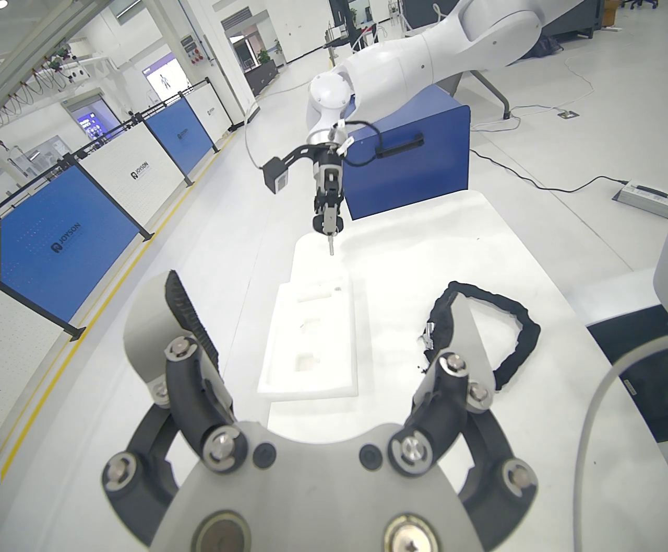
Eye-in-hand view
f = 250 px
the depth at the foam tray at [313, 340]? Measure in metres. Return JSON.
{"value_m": 0.55}
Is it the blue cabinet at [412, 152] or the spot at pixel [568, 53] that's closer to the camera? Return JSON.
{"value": "blue cabinet at [412, 152]"}
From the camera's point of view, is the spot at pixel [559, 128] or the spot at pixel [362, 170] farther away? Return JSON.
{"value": "spot at pixel [559, 128]"}
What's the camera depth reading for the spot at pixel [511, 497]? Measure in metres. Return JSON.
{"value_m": 0.06}
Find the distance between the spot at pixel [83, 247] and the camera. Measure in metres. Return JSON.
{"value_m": 2.44}
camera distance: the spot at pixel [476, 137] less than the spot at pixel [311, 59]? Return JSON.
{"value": true}
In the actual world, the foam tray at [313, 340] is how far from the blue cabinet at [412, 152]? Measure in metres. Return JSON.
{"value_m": 0.62}
